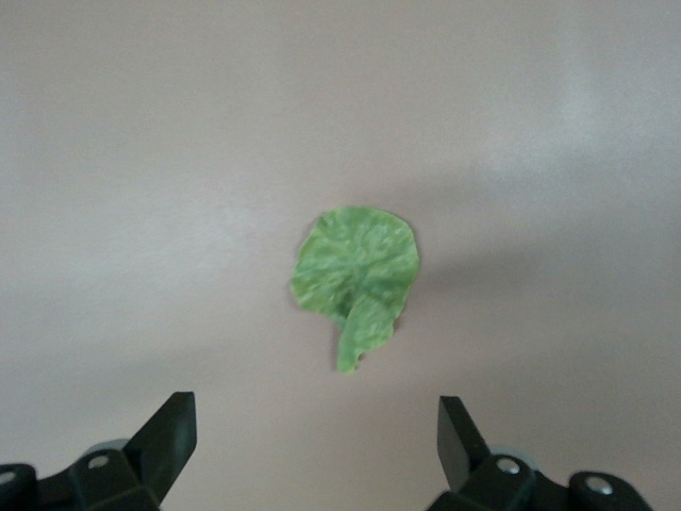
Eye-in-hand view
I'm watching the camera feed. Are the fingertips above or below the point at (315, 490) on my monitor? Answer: above
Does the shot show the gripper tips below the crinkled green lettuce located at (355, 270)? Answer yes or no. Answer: yes
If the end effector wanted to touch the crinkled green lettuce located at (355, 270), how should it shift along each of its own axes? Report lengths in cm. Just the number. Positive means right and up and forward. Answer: (+2.1, +3.5, +20.6)
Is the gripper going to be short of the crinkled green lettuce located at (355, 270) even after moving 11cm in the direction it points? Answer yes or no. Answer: yes
